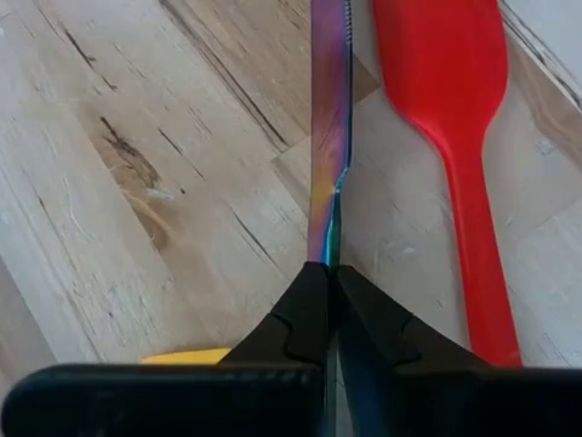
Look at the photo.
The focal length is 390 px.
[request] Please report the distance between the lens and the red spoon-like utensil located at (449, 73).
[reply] 111 mm
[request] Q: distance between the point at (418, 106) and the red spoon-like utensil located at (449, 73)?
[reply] 13 mm
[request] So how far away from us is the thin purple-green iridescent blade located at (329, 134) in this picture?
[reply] 110 mm
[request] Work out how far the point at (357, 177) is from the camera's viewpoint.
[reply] 119 mm
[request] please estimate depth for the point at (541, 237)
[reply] 115 mm
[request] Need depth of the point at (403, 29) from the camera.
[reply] 113 mm
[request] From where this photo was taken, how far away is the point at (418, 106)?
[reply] 111 mm
